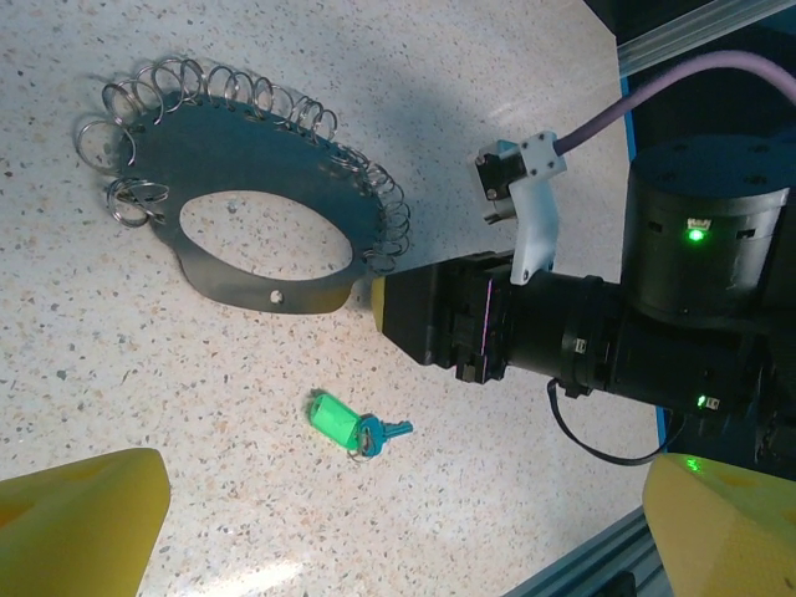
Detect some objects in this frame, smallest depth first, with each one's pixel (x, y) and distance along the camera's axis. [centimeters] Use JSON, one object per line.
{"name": "green key tag", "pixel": [328, 416], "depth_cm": 28.9}
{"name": "blue key", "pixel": [374, 433], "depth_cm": 31.4}

